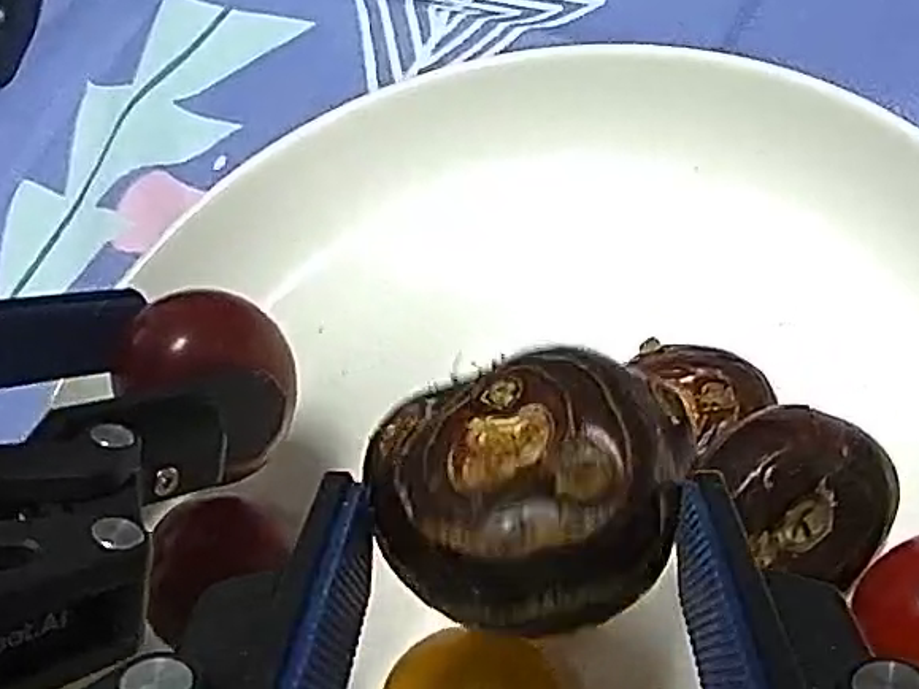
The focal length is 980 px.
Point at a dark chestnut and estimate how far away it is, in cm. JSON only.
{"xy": [524, 492], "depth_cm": 11.3}
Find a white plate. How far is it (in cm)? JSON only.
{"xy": [613, 199], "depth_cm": 25.2}
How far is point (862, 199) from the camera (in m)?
0.222
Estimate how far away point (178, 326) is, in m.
0.186
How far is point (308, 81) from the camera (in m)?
0.331
